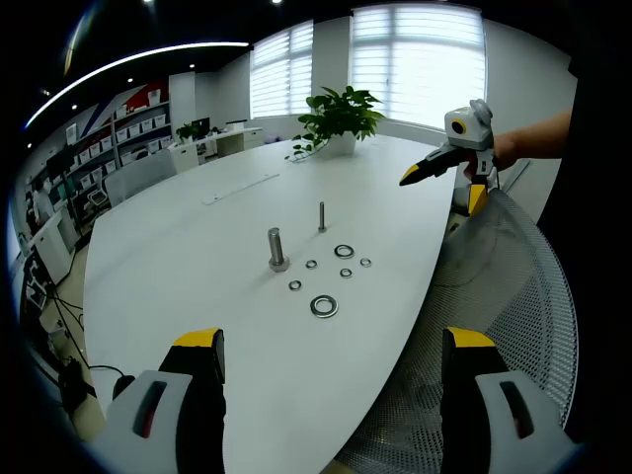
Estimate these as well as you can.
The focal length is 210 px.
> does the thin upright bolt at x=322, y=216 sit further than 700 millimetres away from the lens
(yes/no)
no
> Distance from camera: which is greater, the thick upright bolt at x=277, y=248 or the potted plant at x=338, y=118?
the potted plant
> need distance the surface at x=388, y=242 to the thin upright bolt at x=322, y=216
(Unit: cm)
roughly 13.2 centimetres
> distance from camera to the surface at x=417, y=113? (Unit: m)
roughly 2.219 metres
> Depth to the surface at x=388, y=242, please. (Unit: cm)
roughly 37.6 centimetres
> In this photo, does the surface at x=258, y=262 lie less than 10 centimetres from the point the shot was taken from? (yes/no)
no
